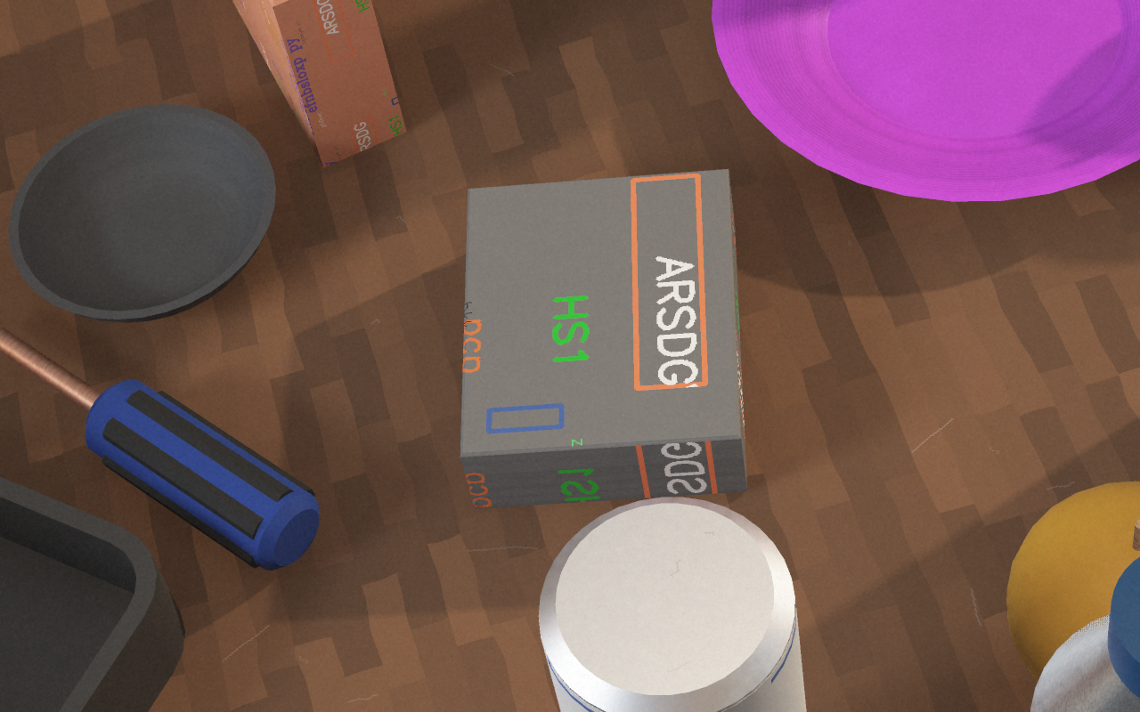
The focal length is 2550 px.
The depth of the bowl at (142, 213) is 76.9 cm.
distance from the screwdriver at (187, 464) to the box at (602, 341) is roughly 11.7 cm
In this image, the depth of the box at (602, 341) is roughly 69.2 cm.
The distance between the lens and the screwdriver at (187, 464) is 69.0 cm.
Out of the surface at (1041, 481) and the surface at (608, 626), closest to the camera is the surface at (608, 626).
